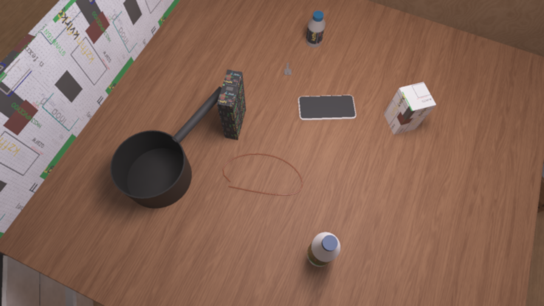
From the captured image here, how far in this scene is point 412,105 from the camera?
837 mm

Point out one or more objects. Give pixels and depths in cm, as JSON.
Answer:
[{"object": "phone", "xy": [326, 107], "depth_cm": 96.8}, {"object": "bottle", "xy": [323, 249], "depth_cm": 68.8}, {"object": "box", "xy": [409, 108], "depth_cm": 83.6}]

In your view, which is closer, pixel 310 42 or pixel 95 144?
pixel 95 144

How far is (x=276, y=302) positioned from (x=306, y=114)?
485 millimetres

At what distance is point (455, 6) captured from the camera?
1.045 metres

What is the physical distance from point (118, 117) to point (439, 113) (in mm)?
895

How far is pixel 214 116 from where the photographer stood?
95.9cm

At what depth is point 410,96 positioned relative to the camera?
2.781 feet

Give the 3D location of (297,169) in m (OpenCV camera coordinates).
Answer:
(0.067, 0.042, 0.900)

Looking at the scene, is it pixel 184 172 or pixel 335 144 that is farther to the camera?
pixel 335 144

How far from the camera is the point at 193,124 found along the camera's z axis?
835 millimetres

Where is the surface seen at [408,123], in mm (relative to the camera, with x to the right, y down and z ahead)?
(354, -76, 900)

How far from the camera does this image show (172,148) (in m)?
0.903

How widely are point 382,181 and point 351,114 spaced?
203 millimetres

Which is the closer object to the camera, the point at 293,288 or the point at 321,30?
the point at 293,288

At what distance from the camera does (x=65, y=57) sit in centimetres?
79.4

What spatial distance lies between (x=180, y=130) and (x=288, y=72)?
375 millimetres

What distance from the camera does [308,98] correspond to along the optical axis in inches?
38.54
